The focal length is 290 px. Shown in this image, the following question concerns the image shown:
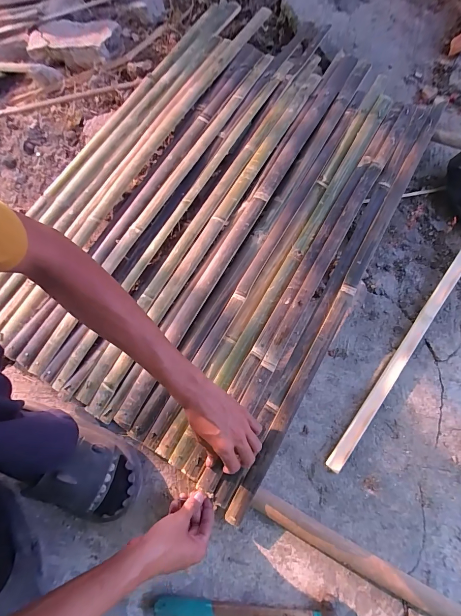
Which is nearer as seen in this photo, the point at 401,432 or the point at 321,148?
the point at 401,432

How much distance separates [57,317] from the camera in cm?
59.9

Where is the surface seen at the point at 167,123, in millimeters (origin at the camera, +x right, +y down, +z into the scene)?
(-134, -399, 720)

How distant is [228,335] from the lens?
1.788ft

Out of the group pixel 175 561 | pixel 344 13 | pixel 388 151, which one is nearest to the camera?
pixel 175 561

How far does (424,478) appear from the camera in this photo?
0.465 m

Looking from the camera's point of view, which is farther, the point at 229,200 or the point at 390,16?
the point at 390,16

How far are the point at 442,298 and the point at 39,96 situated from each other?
1210mm

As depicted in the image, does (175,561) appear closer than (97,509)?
Yes

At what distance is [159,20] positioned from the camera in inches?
42.17

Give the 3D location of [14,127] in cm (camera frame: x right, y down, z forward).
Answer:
(-60.3, -49.3, 94.4)

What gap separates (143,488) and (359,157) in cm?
77.9

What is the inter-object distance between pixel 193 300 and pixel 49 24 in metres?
1.062

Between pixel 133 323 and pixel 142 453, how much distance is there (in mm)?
267

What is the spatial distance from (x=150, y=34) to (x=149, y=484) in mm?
1261

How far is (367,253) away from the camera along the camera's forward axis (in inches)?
21.73

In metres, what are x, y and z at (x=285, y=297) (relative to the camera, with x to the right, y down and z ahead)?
(0.107, -0.013, 0.551)

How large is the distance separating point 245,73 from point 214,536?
101.5cm

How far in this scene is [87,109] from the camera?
3.038 feet

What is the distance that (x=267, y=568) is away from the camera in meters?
0.432

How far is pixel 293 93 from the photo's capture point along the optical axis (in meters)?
0.734

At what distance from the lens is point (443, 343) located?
0.547 meters

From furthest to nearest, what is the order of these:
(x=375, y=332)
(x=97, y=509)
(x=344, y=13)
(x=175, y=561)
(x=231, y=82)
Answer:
(x=344, y=13)
(x=231, y=82)
(x=375, y=332)
(x=97, y=509)
(x=175, y=561)
